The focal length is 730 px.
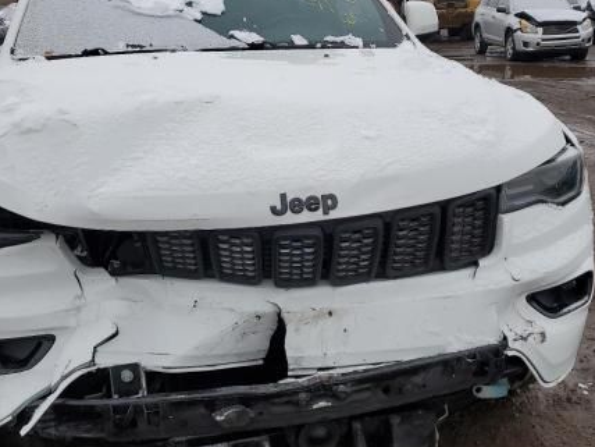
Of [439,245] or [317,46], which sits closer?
[439,245]

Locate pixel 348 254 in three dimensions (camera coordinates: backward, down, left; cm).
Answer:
(-199, 8, -14)

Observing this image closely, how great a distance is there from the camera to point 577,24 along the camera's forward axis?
16.6m

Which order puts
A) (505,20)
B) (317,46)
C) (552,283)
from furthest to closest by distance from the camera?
(505,20)
(317,46)
(552,283)

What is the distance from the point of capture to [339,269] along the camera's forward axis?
1993 millimetres

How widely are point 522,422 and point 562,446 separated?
192mm

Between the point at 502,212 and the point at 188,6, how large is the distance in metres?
1.90

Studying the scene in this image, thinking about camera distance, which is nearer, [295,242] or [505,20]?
[295,242]

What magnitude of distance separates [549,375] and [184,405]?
1.14 meters

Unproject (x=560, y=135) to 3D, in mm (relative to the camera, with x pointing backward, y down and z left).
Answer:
(-2502, -298, -897)

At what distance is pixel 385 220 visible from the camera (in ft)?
6.57

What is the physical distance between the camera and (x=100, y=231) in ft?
6.50

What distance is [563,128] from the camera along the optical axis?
2.62 metres

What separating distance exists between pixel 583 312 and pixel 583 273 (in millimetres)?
127

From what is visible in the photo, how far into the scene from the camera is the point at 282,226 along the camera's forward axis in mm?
1905

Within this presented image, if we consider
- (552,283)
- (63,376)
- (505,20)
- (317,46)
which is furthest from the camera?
(505,20)

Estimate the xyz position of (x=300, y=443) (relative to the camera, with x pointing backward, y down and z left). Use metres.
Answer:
(-2.02, 0.61, -0.01)

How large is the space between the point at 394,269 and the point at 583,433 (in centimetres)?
129

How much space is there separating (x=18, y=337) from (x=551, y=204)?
162 centimetres

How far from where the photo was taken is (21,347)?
6.25 ft

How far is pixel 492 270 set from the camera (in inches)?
83.9

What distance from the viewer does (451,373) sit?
1.99 metres

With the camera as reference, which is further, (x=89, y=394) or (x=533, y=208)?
(x=533, y=208)
